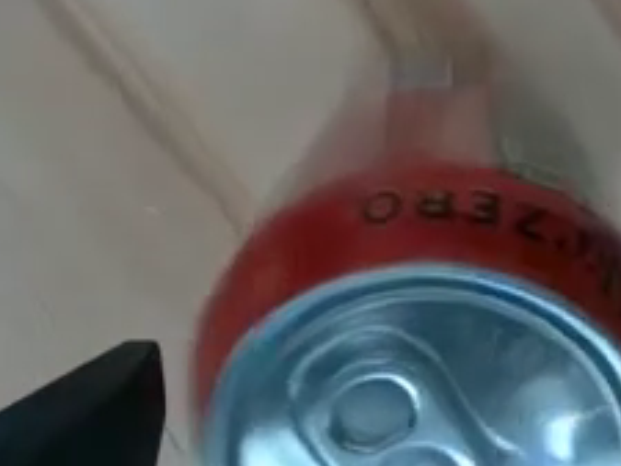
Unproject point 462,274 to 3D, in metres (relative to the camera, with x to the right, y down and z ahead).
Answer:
(0.015, 0.004, 0.087)

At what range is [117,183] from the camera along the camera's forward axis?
0.229 metres

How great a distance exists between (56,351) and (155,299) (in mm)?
33

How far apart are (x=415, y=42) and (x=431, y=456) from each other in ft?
0.434

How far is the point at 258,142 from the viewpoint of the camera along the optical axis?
220mm

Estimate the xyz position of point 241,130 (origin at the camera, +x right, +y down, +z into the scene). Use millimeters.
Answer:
(-16, -25, 220)

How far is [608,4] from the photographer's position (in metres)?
0.198

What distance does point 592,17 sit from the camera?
0.653ft

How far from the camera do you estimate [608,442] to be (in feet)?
0.298

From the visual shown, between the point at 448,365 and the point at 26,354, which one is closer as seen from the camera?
the point at 448,365

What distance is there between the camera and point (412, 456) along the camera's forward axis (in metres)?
0.094

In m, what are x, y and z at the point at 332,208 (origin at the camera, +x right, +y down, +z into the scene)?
(0.003, -0.003, 0.095)

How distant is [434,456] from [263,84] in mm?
137

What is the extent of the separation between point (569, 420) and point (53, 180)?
17.1cm

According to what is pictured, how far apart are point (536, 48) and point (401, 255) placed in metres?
0.131

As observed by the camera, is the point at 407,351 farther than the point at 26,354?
No

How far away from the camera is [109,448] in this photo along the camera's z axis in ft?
0.289

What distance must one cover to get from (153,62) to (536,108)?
9.2cm

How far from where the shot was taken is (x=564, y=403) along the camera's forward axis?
9.1 centimetres

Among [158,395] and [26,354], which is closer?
[158,395]

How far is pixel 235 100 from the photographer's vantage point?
0.217m
